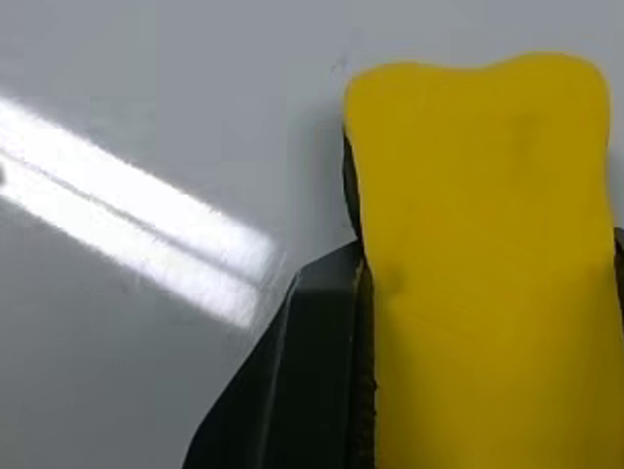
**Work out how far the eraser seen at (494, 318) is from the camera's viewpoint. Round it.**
Roughly 4 in.

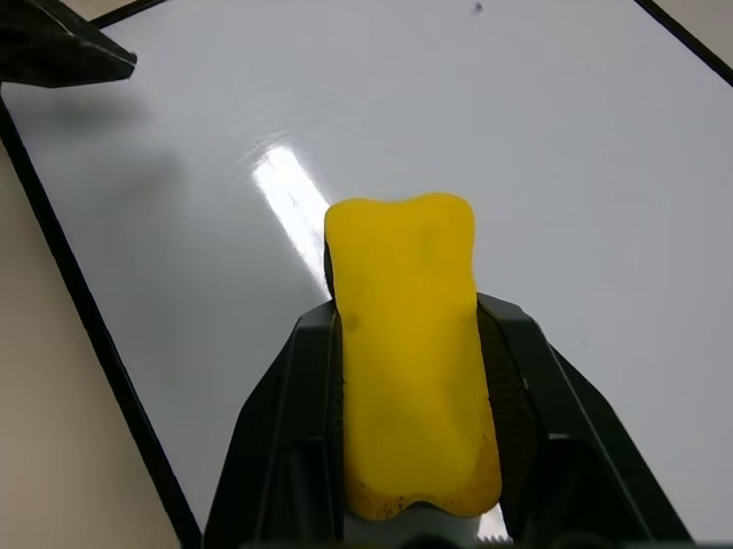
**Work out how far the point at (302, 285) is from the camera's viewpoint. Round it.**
Roughly 5 in.

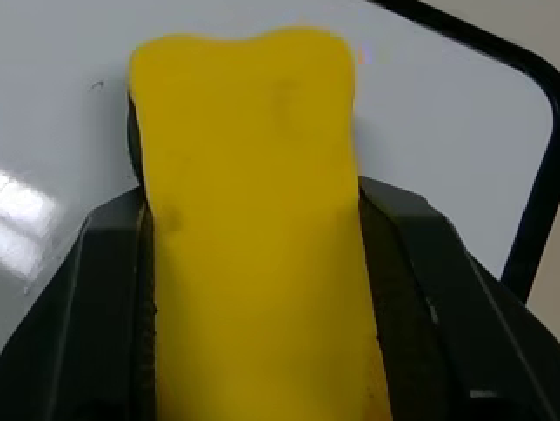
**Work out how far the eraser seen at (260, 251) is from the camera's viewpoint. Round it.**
Roughly 4 in.

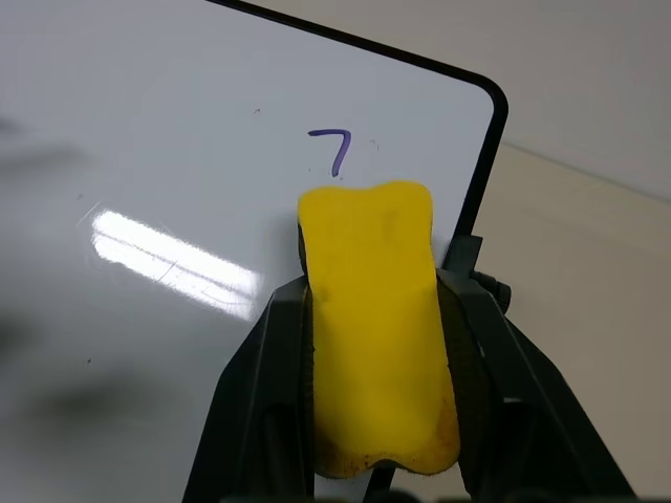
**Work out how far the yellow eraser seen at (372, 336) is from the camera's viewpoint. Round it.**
Roughly 4 in.

